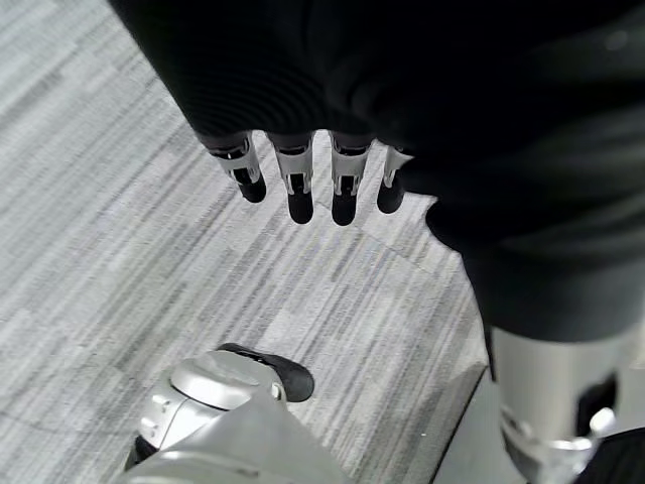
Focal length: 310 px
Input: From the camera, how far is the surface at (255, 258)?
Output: Roughly 543 mm from the viewpoint.
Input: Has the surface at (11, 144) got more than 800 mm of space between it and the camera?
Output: No.
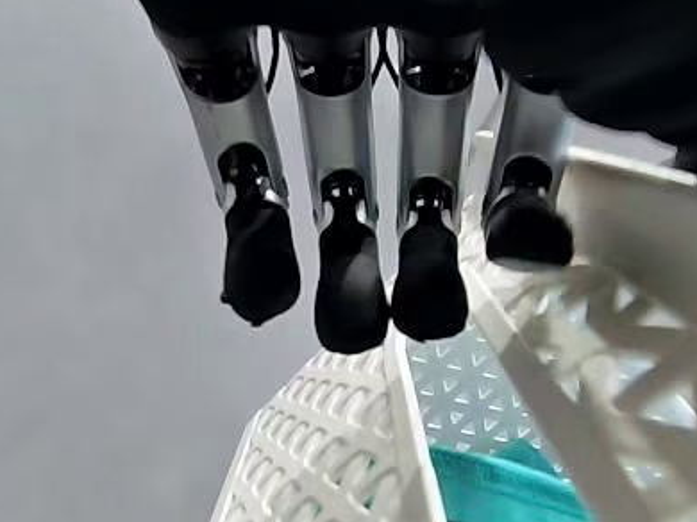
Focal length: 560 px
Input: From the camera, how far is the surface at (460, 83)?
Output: Roughly 104 mm from the viewpoint.
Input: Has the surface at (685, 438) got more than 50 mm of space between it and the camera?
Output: Yes.
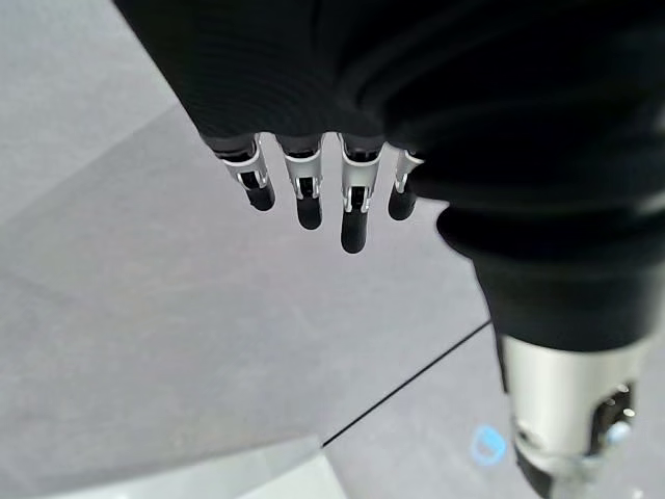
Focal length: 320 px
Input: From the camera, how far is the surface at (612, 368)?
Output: Roughly 70 mm from the viewpoint.
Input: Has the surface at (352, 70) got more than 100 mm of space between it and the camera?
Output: No.
